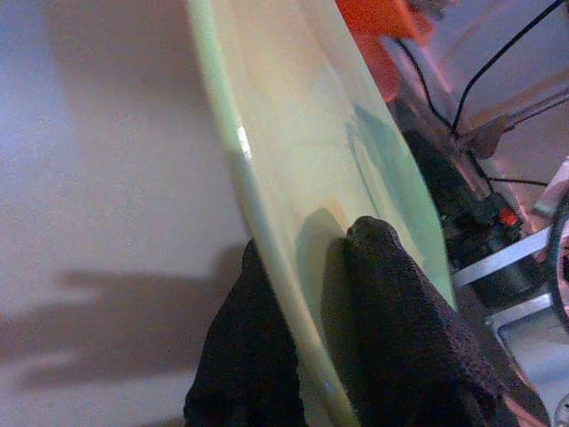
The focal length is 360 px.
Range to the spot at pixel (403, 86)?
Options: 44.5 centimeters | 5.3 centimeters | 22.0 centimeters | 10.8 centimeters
44.5 centimeters

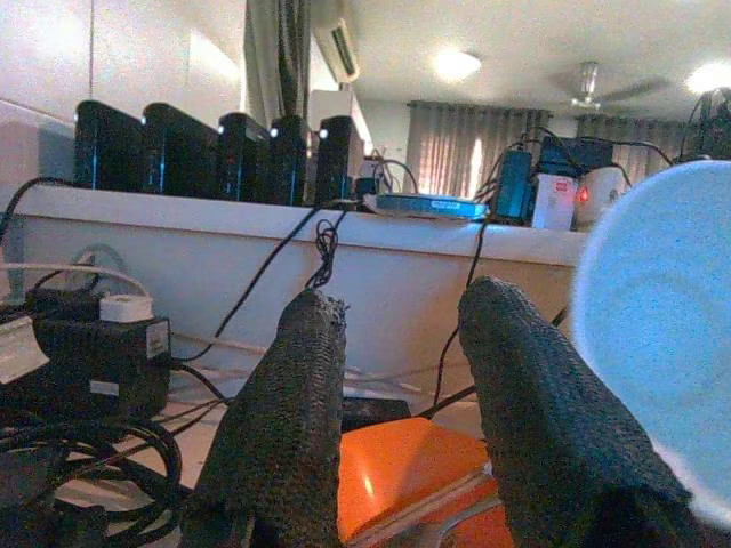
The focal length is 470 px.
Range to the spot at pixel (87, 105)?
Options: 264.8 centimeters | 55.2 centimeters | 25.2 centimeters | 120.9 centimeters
55.2 centimeters

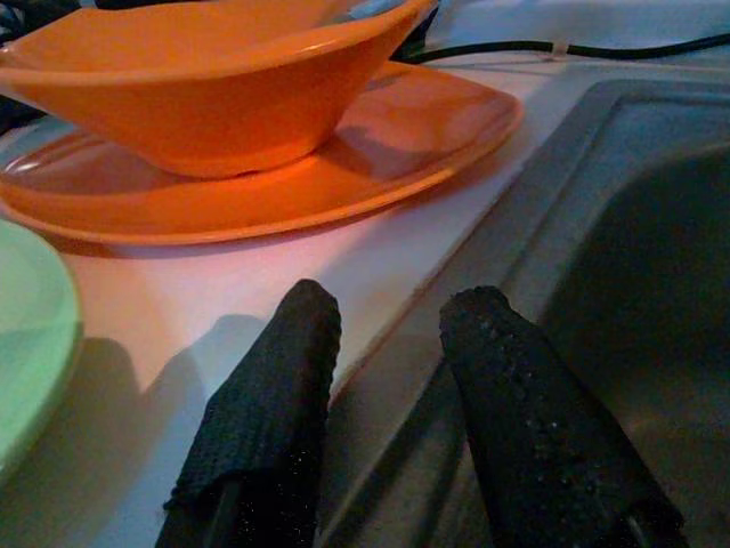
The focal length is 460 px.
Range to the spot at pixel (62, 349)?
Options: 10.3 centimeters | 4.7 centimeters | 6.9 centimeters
10.3 centimeters

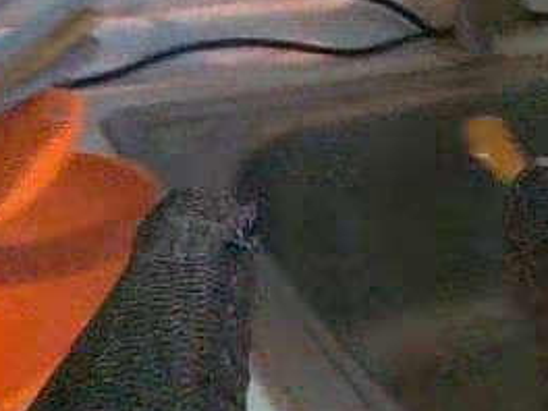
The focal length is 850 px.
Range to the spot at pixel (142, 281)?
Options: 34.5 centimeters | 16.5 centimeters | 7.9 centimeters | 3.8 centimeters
7.9 centimeters

